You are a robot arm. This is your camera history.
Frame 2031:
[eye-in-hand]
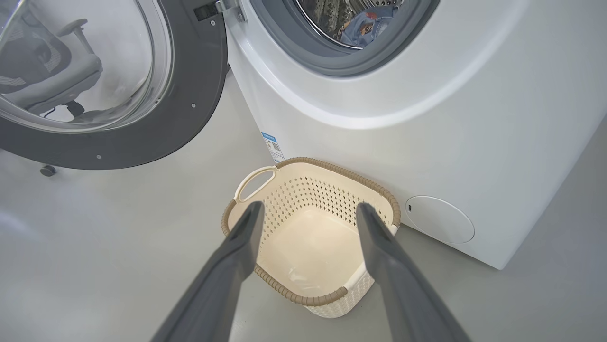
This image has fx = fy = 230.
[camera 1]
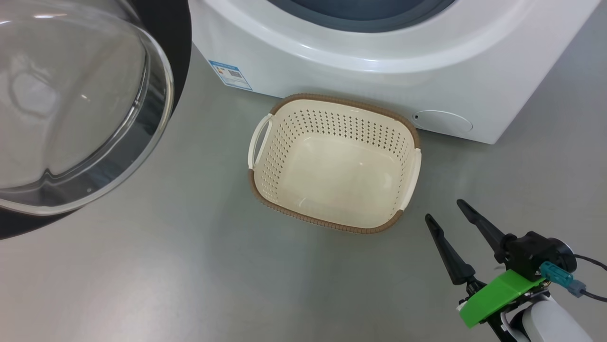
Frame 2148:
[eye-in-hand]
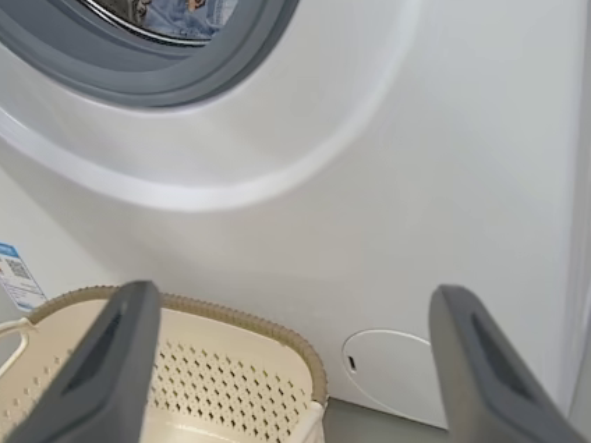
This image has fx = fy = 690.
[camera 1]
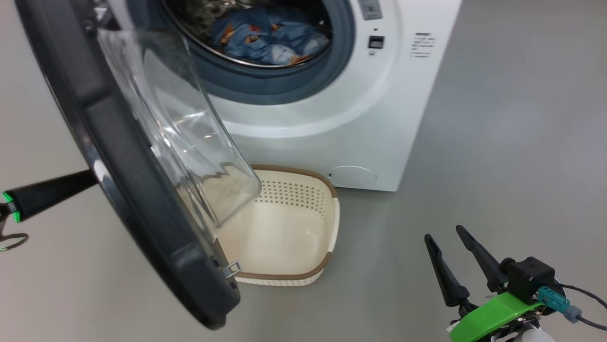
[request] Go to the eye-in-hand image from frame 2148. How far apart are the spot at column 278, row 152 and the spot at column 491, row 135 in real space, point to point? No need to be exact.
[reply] 149 millimeters
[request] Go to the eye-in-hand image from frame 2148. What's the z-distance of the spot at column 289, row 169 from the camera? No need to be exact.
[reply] 437 millimeters
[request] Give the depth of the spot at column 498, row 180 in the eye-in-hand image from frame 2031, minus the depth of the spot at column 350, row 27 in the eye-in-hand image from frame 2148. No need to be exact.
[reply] -120 millimeters
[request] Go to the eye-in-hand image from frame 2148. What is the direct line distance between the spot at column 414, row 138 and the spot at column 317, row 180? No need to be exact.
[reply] 77 millimeters
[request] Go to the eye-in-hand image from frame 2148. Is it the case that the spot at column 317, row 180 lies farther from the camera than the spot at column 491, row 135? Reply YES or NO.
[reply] YES
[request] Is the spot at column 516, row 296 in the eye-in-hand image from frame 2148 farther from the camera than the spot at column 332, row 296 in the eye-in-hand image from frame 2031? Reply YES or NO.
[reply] YES
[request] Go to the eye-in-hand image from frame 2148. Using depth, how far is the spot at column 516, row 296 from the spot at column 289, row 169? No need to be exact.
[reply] 155 millimeters
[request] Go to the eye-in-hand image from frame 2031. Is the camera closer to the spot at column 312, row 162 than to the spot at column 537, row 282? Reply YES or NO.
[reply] NO
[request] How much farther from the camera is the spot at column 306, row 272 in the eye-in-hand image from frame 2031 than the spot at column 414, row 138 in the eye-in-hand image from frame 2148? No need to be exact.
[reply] 57 millimeters
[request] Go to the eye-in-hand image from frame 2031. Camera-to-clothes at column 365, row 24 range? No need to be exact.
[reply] 397 millimeters
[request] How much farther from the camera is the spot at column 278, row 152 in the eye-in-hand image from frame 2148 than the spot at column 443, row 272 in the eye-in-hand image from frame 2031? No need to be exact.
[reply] 88 millimeters
